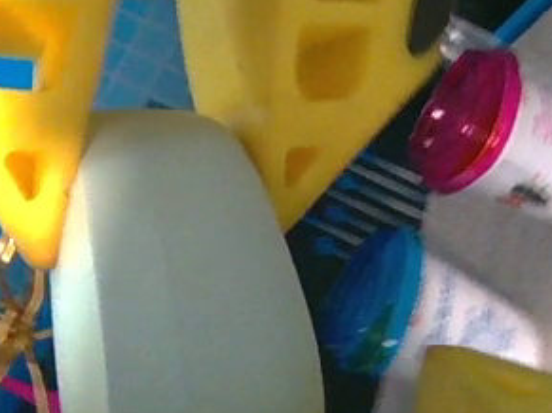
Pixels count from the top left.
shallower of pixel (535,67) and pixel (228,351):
Pixel (228,351)
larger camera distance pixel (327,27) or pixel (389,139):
Pixel (389,139)
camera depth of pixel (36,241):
9.0 cm
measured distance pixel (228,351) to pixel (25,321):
35.3 cm
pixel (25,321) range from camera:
40.7 cm
